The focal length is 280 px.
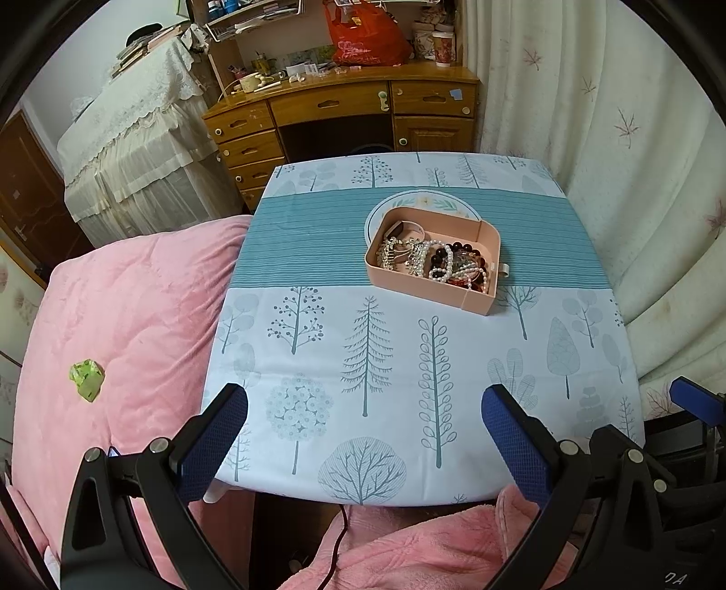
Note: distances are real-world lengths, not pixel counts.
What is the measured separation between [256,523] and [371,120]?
1645 mm

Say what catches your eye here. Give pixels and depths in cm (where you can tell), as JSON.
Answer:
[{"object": "pink blanket", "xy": [127, 318], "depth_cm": 61.0}, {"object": "wooden desk", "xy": [345, 114], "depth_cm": 92.4}, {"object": "pale curtain", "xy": [613, 136]}, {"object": "pink box", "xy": [472, 300], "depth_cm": 33.5}, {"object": "table", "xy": [590, 372], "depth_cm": 28.5}]

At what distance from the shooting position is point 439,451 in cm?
28.1

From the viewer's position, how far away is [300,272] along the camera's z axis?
429 mm

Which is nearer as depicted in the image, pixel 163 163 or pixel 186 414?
pixel 186 414

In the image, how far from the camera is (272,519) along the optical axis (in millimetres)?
732

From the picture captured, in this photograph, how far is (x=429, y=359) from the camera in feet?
1.102

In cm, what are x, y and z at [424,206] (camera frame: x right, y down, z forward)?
(11.1, -18.1, 46.7)

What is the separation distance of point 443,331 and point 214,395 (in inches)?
13.02

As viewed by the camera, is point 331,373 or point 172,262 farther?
point 172,262

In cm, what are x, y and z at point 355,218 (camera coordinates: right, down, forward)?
(-1.0, -15.5, 47.1)

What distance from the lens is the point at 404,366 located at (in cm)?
33.6

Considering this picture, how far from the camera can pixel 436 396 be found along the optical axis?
1.024 feet

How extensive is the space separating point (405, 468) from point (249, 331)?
0.285 metres

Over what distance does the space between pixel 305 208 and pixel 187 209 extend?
3.912 ft

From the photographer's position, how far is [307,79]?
85.2 centimetres

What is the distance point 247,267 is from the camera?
1.480 feet

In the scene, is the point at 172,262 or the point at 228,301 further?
the point at 172,262
